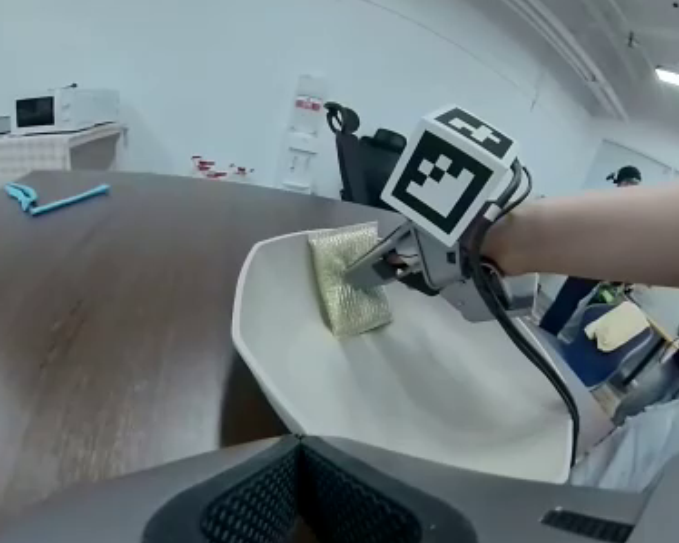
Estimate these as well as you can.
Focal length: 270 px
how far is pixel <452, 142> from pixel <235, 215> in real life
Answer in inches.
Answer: Straight line: 18.2 in.
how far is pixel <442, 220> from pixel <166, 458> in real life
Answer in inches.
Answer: Straight line: 10.3 in.
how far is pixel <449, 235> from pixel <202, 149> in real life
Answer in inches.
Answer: Straight line: 103.1 in.
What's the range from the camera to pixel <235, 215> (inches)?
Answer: That's 21.0 in.
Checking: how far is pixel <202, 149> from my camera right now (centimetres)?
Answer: It's about 220.3 cm away.
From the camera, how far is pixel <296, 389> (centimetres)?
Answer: Looks like 22.4 cm.
